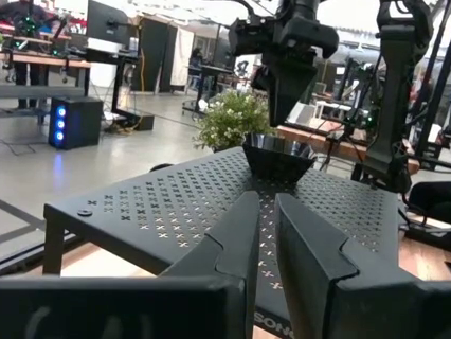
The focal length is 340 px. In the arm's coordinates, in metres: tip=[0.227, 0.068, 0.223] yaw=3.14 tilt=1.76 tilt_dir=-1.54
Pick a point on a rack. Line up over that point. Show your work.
Rack: pixel (165, 212)
Where the gripper would land: below the image
Gap right in the image ~ -0.056 m
Gap up in the image ~ 0.147 m
Image right, in the arm's axes = (cos(yaw), sin(yaw)) = (cos(3.14), sin(3.14)) = (-1.000, 0.002)
Image up, in the arm's axes = (-sin(yaw), cos(yaw)) = (-0.002, -1.000)
Move = gap right * image right + gap up * image up = -0.056 * (-1.000, 0.002) + 0.147 * (-0.002, -1.000) = (0.056, -0.147) m
New position = tip + move = (0.227, 0.068) + (0.056, -0.147) = (0.283, -0.079) m
Distance to move = sqrt(0.056**2 + (-0.147)**2) = 0.157 m
Lined up already (within 0.02 m)? 0.157 >= 0.02, so no
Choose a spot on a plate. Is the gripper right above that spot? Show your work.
Plate: pixel (278, 157)
Where the gripper would land: below the image
Gap right in the image ~ 0.037 m
Gap up in the image ~ 0.269 m
Image right, in the arm's axes = (cos(yaw), sin(yaw)) = (cos(3.14), sin(3.14)) = (-1.000, 0.002)
Image up, in the arm's axes = (-sin(yaw), cos(yaw)) = (-0.002, -1.000)
Move = gap right * image right + gap up * image up = 0.037 * (-1.000, 0.002) + 0.269 * (-0.002, -1.000) = (-0.038, -0.269) m
New position = tip + move = (0.227, 0.068) + (-0.038, -0.269) = (0.189, -0.201) m
Distance to move = sqrt((-0.038)**2 + (-0.269)**2) = 0.272 m
Lined up (within 0.02 m)? 0.272 >= 0.02, so no
